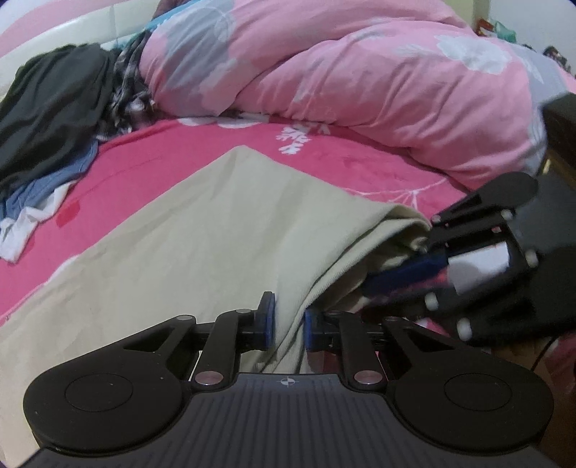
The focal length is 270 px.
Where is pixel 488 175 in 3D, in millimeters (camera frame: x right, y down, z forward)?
(250, -75, 263)

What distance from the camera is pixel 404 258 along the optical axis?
169 millimetres

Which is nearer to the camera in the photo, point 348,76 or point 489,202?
point 489,202

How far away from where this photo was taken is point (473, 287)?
11.1cm

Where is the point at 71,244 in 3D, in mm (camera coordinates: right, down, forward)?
(-259, 10, 242)

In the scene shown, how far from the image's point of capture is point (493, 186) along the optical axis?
0.490 feet

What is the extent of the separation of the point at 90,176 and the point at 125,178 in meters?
0.090

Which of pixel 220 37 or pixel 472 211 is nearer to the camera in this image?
pixel 472 211

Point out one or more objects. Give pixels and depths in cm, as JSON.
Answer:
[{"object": "pink bed sheet", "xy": [144, 162], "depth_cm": 35.4}, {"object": "bulky pink duvet", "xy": [360, 72], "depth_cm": 29.4}, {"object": "beige garment", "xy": [216, 234], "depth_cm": 22.1}]

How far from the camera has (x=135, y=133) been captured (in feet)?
1.355

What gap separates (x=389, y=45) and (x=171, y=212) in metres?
0.335

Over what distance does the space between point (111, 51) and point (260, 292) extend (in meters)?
0.619

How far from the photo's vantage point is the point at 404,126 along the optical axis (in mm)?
308

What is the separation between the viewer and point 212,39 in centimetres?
32.5

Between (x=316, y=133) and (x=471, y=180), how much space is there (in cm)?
24.1

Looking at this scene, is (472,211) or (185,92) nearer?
(472,211)

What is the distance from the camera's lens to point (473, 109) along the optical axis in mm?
237

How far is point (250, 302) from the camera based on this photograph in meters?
0.180
